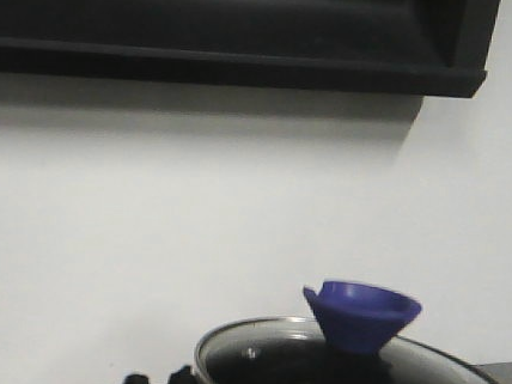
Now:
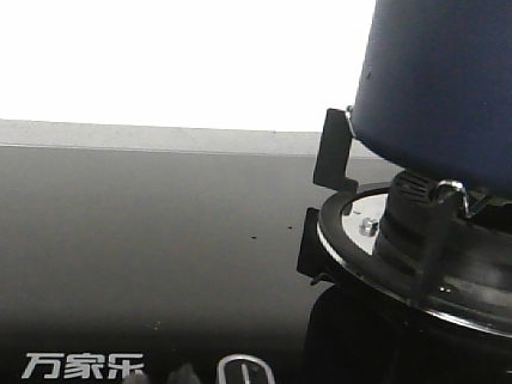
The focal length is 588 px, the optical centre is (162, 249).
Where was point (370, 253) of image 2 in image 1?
out of view
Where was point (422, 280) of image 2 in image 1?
out of view
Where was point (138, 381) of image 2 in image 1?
on the gripper
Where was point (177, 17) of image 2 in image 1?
[50, 306]
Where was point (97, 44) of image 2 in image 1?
out of view
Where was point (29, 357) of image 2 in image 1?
out of view
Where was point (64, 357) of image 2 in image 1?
out of view
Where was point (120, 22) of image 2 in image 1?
out of view
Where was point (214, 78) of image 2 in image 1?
[89, 353]
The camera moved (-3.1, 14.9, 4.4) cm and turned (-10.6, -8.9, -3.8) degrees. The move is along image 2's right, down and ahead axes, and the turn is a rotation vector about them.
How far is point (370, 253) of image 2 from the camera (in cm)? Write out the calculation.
In image 1: out of view, so can't triangulate
Depth by eye ~ 32.1 cm
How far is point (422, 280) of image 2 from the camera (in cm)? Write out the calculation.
In image 1: out of view, so can't triangulate
Depth by eye ~ 27.7 cm
